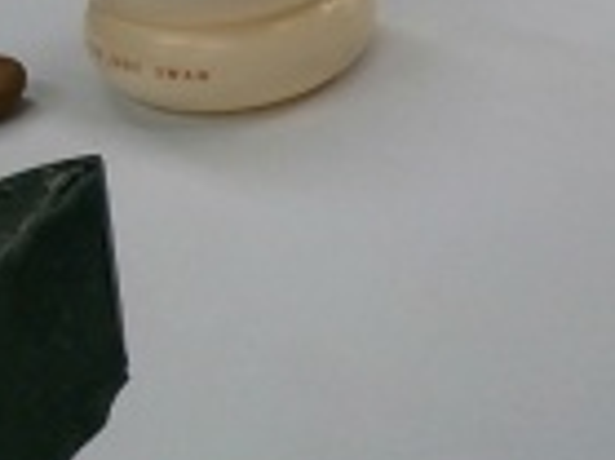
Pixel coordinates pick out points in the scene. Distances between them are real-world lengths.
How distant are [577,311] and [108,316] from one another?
0.523 ft

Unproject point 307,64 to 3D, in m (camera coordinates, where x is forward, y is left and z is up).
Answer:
(0.320, -0.001, 0.055)

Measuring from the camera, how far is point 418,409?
216 millimetres

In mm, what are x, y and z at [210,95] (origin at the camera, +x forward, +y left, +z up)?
(317, 30, 44)

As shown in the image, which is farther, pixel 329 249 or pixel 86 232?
pixel 329 249

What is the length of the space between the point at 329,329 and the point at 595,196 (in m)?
0.087

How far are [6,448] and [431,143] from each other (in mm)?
232

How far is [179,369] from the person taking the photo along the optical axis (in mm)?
237

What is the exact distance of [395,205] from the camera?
0.277m

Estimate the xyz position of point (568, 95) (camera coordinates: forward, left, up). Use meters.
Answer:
(0.314, -0.088, 0.045)

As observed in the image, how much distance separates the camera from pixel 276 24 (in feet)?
1.021

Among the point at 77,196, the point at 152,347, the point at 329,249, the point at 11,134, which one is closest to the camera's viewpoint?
the point at 77,196

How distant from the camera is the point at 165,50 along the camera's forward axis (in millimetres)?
311

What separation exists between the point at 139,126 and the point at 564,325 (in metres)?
0.165

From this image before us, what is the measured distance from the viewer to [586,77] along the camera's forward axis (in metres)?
0.321

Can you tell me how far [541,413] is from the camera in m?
0.209

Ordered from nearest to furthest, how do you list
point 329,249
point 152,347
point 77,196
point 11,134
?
point 77,196, point 152,347, point 329,249, point 11,134

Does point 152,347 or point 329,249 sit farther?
point 329,249

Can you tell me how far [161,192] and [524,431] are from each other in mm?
139

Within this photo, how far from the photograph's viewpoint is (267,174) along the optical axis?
0.298 metres

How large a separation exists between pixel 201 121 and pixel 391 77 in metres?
0.067

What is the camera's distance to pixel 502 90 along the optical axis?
32.1 centimetres

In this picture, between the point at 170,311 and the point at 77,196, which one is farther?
the point at 170,311
